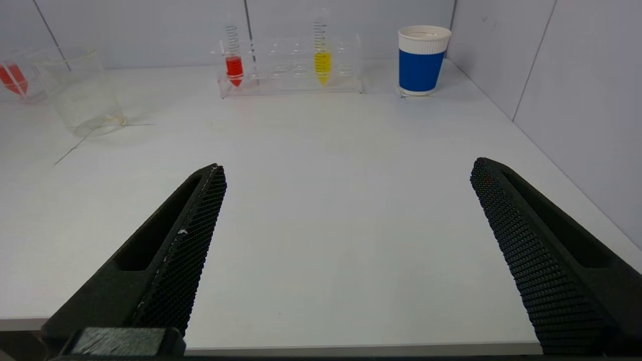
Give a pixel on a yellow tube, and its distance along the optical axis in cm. (323, 60), 53.1 cm
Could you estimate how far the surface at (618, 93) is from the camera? about 28.6 cm
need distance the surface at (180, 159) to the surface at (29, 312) about 20.8 cm
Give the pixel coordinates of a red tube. (233, 61)
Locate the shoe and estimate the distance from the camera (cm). not in this picture
